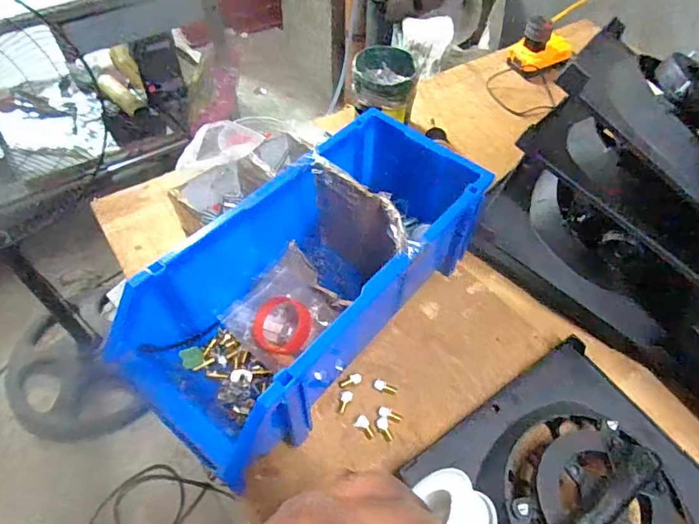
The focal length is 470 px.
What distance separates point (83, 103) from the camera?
181.0 centimetres

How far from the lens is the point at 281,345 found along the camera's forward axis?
59.8 cm

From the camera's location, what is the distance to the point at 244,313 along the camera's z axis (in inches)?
24.64

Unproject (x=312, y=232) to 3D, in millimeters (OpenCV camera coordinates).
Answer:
(-51, -41, 658)

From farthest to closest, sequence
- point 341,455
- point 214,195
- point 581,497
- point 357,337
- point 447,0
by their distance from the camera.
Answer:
point 447,0 > point 214,195 > point 357,337 > point 341,455 > point 581,497

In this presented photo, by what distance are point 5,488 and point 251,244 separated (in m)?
1.22

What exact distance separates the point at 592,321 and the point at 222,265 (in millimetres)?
494

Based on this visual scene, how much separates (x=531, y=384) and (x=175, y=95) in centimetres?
174.4

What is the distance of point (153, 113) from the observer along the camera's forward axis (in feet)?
6.00

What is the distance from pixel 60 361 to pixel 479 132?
131.1cm

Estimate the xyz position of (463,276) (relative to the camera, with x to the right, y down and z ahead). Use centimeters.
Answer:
(17.2, 2.2, 69.7)

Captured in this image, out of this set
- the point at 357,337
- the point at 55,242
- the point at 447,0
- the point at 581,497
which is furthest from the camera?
the point at 55,242

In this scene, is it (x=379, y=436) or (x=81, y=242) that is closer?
(x=379, y=436)

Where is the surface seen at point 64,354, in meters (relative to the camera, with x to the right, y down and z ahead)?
(-0.807, 0.262, 1.389)

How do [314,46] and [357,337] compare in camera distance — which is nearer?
[357,337]

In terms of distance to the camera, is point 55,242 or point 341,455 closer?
point 341,455

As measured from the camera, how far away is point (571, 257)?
0.63m

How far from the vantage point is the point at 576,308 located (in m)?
0.64

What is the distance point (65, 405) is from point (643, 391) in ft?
4.69

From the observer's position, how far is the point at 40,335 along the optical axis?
1560 mm

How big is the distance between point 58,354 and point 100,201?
32.93 inches

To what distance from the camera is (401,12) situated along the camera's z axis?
4.609 ft

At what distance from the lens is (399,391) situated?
600 millimetres
